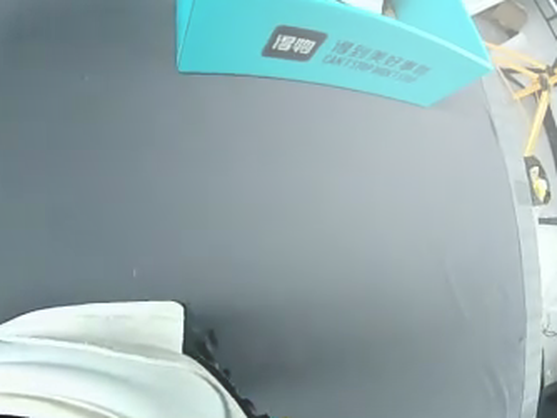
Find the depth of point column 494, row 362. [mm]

460 mm

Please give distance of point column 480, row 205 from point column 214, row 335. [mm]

457 mm

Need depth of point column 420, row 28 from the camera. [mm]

486 mm

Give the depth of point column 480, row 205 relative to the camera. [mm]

506 mm

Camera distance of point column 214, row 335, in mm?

316 mm

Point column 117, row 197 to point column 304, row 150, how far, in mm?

208 mm

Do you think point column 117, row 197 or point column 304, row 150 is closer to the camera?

Point column 117, row 197

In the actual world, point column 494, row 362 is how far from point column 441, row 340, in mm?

156 mm

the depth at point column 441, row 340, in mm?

420 mm

